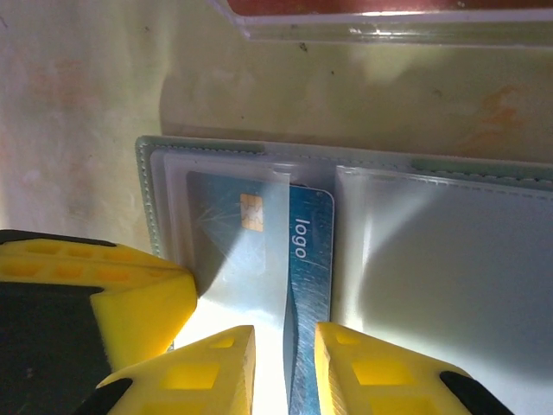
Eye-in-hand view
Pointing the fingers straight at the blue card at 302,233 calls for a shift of 0.5 cm to the right and 2.6 cm up.
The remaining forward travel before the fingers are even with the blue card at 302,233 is 1.4 cm.
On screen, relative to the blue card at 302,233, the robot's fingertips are lower.
